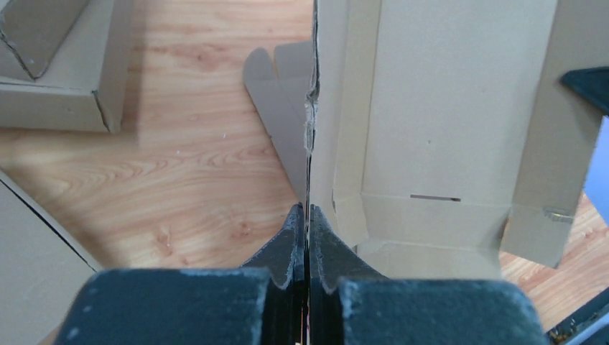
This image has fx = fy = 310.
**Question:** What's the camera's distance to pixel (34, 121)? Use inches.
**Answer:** 11.2 inches

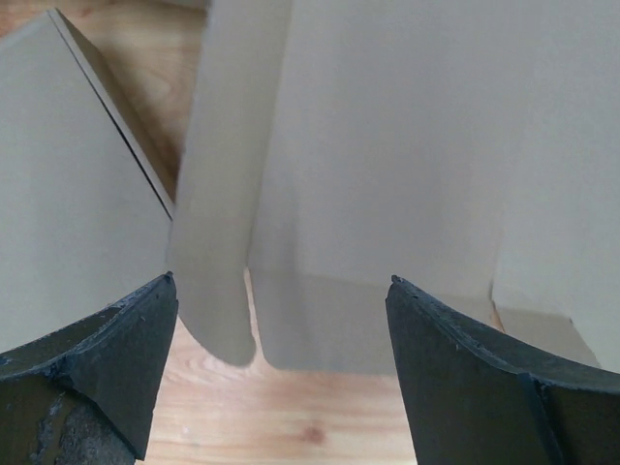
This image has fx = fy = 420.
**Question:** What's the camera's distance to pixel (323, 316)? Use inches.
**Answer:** 11.8 inches

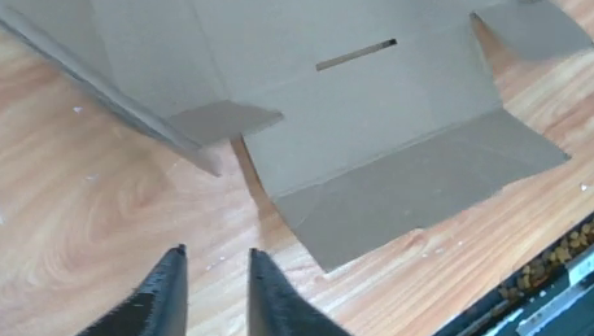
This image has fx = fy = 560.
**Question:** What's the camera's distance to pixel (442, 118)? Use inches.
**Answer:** 15.6 inches

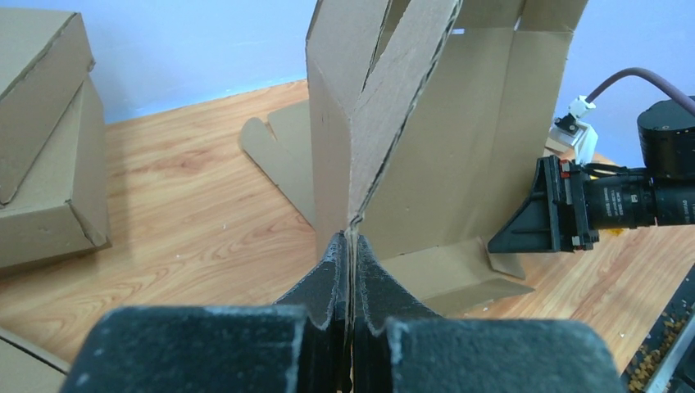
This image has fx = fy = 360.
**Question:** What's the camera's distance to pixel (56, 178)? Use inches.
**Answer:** 12.2 inches

